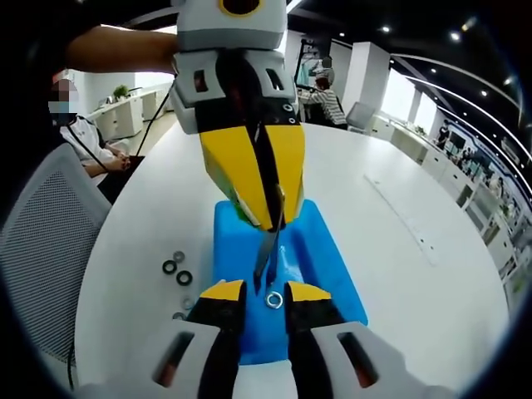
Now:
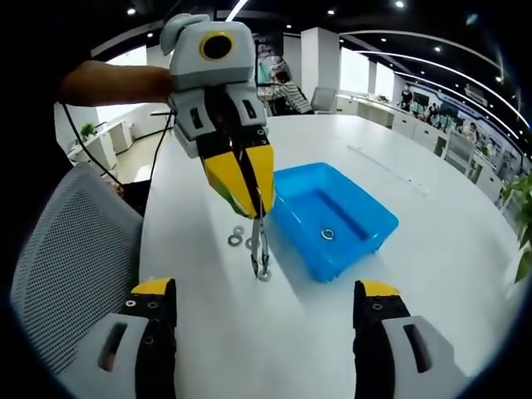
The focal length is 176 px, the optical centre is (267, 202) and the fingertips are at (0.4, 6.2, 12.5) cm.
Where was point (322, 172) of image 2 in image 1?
[307, 215]
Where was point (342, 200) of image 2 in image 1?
[315, 257]
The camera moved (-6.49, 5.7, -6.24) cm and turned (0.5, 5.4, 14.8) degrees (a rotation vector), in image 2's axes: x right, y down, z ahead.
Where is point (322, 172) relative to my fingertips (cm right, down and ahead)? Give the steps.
Same point in image 1: (307, 215)
Lens distortion: small
Without the rotation = (307, 215) rotated by (-0.5, -5.4, -14.8) degrees = (292, 208)
Shift in y = 208 - 172 = 36 px
Pixels from centre = 208 - 202 = 6 px
Depth = (focal length × move down - pixels from centre × move ahead) / shift = (176 × 5.7 - 6 × (-6.24)) / 36 = (1003.2 - (-37.44)) / 36 = 1040.64 / 36 = 28.9 cm
Right of the camera ≈ 9.4 cm
Down from the camera ≈ -5.2 cm
From the fingertips = (right, down, depth) - fingertips = (9.4, -5.2, 28.9) - (0.4, 6.2, 12.5) = (9.0, -11.4, 16.4) cm
Between the fingers? no
